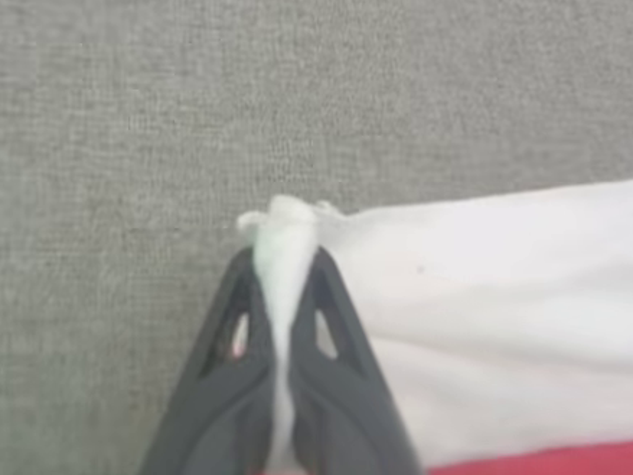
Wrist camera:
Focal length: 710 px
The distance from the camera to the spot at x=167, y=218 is 17.8 centimeters.
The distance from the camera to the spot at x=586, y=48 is 23.8 centimeters.
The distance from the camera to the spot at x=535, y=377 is 17.4 centimeters.
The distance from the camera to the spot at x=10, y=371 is 15.6 centimeters.
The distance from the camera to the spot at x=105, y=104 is 18.5 centimeters.
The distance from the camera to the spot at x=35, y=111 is 17.9 centimeters.
